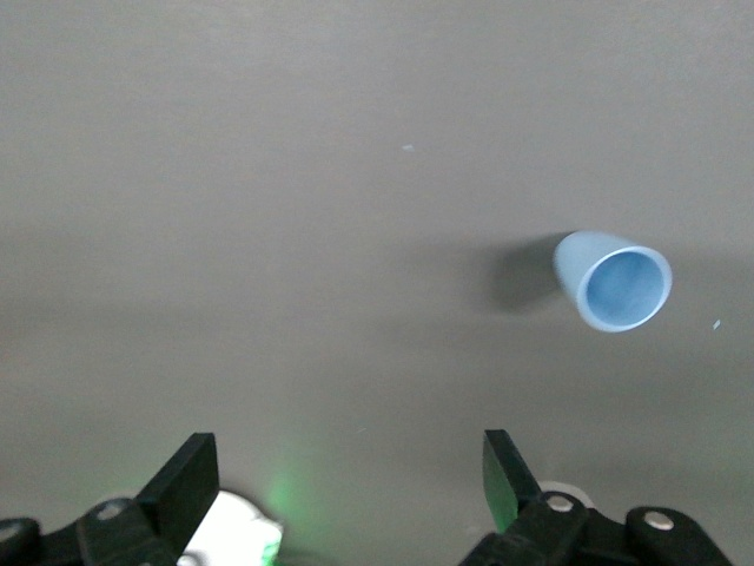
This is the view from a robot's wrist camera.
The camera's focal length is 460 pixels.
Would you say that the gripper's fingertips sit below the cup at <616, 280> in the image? Yes.
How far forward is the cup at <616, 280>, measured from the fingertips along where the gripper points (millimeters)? The cup at <616, 280> is 303 millimeters ahead.
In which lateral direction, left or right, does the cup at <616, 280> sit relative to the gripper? Right, I think.
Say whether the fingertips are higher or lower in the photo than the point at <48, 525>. The fingertips are higher in the photo.
